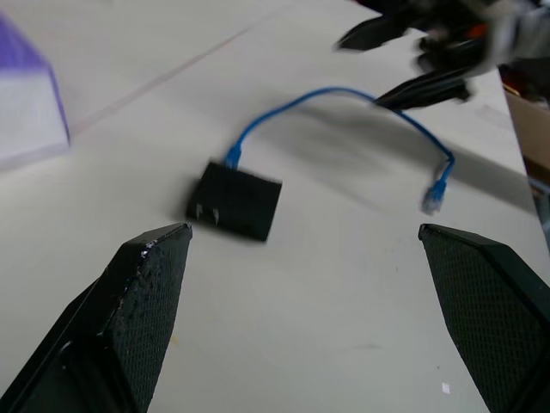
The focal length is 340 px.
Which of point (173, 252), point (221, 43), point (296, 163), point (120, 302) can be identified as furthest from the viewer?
point (221, 43)

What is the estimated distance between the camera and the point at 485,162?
361 mm

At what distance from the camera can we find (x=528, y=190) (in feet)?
1.15

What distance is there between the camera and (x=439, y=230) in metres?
0.09

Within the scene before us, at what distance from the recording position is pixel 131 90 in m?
0.28

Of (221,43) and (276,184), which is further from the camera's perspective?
(221,43)

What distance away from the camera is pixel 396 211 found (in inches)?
10.50

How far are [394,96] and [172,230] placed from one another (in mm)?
240

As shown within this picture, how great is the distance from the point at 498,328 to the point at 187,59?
34.5 centimetres

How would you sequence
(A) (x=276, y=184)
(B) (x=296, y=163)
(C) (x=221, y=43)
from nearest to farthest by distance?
(A) (x=276, y=184)
(B) (x=296, y=163)
(C) (x=221, y=43)

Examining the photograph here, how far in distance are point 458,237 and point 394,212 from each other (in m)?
0.19

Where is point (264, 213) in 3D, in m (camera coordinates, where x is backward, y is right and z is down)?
(-0.206, -0.006, 0.003)

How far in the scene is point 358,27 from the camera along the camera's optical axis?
0.30 metres

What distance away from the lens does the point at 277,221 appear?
0.23m

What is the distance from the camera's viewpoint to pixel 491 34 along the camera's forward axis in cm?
24.5

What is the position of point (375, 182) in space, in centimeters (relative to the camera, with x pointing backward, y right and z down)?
(-28.3, 8.4, -2.1)

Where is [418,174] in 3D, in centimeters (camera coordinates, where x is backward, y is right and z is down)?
(-30.9, 13.1, -3.1)

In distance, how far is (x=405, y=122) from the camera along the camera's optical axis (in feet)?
1.20

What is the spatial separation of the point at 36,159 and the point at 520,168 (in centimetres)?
45.6

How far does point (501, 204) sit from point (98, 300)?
0.35 meters

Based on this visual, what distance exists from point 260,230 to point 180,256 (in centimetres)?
11.4

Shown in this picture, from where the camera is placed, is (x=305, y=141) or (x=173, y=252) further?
(x=305, y=141)

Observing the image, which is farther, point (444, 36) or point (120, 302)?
point (444, 36)
